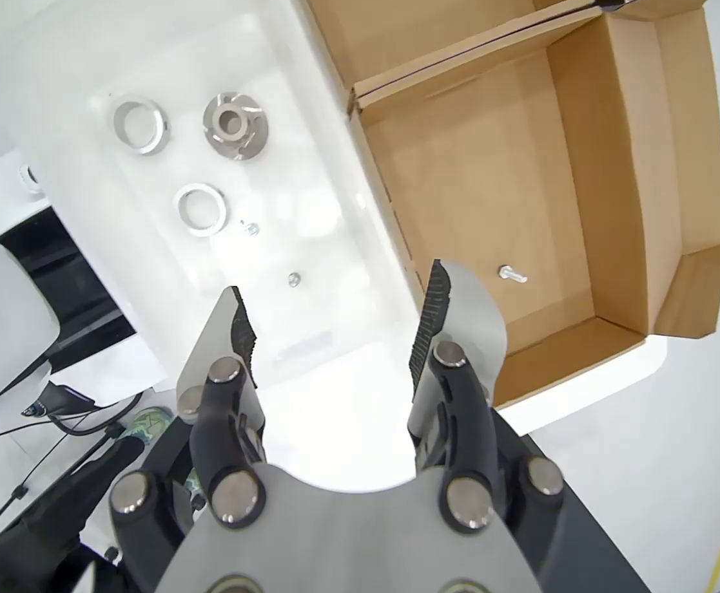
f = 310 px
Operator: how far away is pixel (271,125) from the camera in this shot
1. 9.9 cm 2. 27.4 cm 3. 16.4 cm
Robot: 2
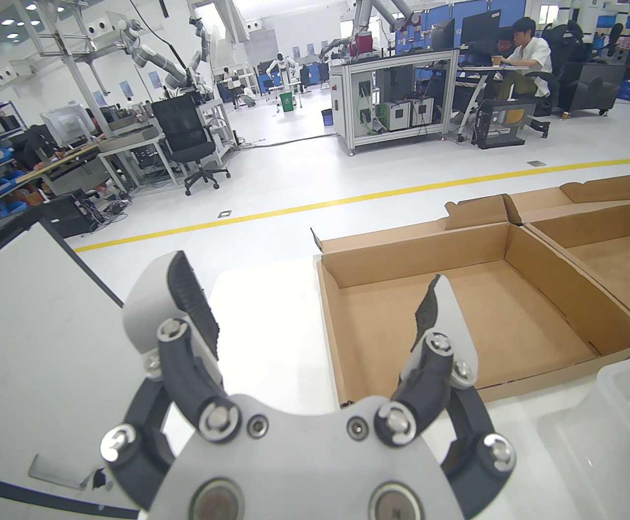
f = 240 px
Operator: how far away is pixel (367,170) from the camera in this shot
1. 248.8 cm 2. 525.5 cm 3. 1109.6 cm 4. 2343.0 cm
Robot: 1
